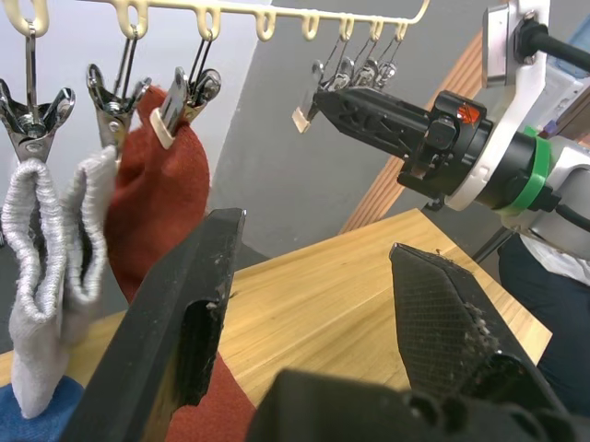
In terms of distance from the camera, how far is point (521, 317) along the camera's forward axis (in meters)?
0.447

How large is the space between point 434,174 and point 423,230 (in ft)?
1.136

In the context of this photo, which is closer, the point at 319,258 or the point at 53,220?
the point at 53,220

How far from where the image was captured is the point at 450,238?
1.926 ft

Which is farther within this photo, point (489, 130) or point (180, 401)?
point (489, 130)

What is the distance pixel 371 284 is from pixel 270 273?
0.121 metres

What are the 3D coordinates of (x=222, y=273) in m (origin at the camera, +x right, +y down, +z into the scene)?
(-0.014, 0.010, 0.068)

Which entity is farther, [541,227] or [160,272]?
[541,227]

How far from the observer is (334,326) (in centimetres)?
37.7

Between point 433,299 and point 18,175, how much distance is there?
0.141 m

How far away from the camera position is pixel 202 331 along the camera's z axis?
0.064 meters

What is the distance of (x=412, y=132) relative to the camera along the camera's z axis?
0.199 metres

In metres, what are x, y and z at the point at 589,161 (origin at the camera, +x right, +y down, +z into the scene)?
(0.156, -0.031, 0.189)

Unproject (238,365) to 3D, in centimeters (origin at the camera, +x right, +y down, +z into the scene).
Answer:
(-5.1, 13.1, 32.6)

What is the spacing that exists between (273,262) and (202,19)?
0.303m

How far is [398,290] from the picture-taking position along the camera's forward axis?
0.313 feet

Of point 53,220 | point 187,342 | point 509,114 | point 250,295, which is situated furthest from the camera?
point 250,295

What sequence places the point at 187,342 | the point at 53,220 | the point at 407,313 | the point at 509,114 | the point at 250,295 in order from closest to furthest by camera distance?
1. the point at 187,342
2. the point at 407,313
3. the point at 53,220
4. the point at 509,114
5. the point at 250,295

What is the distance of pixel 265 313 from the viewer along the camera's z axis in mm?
375

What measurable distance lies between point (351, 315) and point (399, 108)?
0.251 m

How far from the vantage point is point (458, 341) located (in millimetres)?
68

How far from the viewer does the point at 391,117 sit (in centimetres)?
20.0

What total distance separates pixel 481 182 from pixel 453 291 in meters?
0.151
